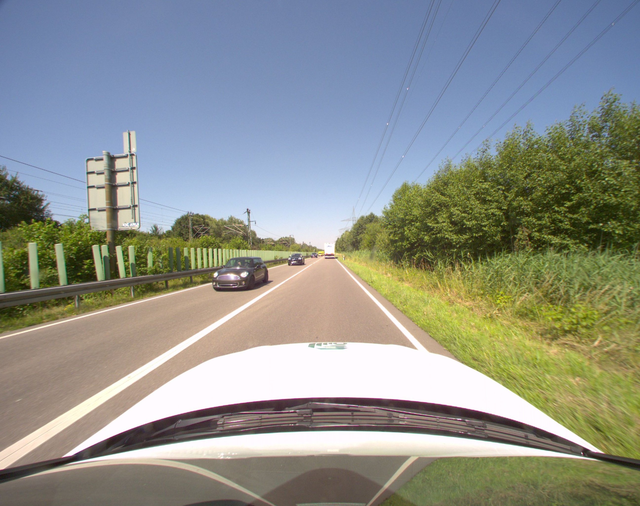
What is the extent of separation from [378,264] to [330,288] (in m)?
14.8

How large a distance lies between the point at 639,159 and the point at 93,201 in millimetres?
19515

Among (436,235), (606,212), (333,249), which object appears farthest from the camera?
(333,249)

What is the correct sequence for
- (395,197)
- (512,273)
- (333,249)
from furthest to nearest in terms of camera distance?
(333,249) → (395,197) → (512,273)

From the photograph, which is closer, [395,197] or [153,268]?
[153,268]

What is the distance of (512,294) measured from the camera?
534 cm

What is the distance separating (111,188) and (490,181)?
15.9 meters

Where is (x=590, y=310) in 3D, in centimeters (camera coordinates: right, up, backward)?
(487, -106, -438)

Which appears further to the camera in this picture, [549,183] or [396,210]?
[396,210]

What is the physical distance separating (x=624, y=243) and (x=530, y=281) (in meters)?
3.52

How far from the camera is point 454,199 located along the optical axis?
10.2 m

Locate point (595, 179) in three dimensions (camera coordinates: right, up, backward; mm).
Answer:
(8284, 2186, -7328)

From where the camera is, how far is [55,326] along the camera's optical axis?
5375 millimetres

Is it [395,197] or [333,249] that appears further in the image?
[333,249]

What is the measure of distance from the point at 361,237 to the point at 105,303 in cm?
3516

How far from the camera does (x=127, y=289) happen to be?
31.7 feet

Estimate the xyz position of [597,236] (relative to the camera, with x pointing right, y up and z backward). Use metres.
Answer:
(8.77, 0.48, -7.70)

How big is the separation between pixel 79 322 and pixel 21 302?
154 cm

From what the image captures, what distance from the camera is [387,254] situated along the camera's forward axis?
25764 mm

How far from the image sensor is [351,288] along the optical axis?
33.6ft

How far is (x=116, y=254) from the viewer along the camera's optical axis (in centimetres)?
899

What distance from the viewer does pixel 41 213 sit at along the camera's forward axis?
33.7 metres

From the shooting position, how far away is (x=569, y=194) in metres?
8.93
